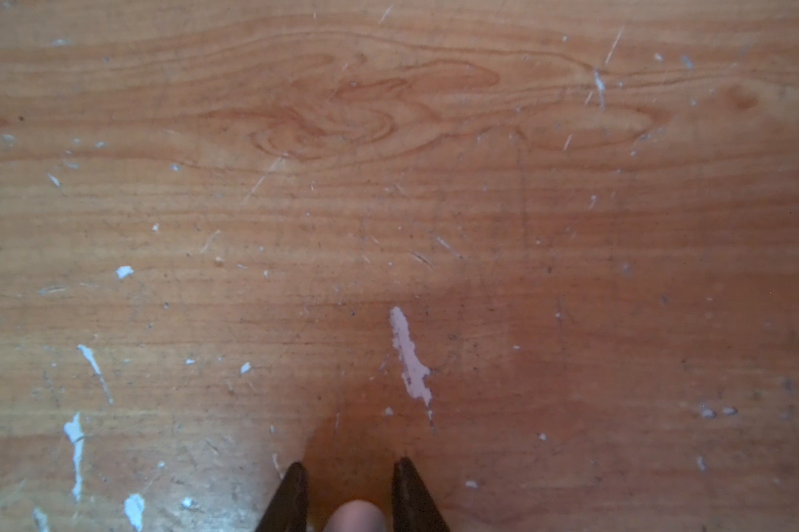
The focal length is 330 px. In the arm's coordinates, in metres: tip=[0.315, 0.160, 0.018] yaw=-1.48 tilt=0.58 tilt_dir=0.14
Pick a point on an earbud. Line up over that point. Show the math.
Earbud: at (355, 531)
Where the gripper would land: (349, 470)
Gap right in the picture ≈ 0.002 m
Gap up in the picture ≈ -0.013 m
Picture right, in the arm's axes = (cos(yaw), sin(yaw)) = (cos(-1.48), sin(-1.48)) = (0.091, -0.996)
Picture up, in the arm's axes = (-sin(yaw), cos(yaw)) = (0.996, 0.091)
Move = gap right × picture right + gap up × picture up = 0.002 × (0.091, -0.996) + (-0.013) × (0.996, 0.091) = (-0.013, -0.003) m
Target = tip + move = (0.315, 0.160) + (-0.013, -0.003) = (0.302, 0.157) m
Length of the move = √((-0.013)² + (-0.003)²) = 0.013 m
Lined up to begin with (within 0.02 m)? 0.013 < 0.02, so yes
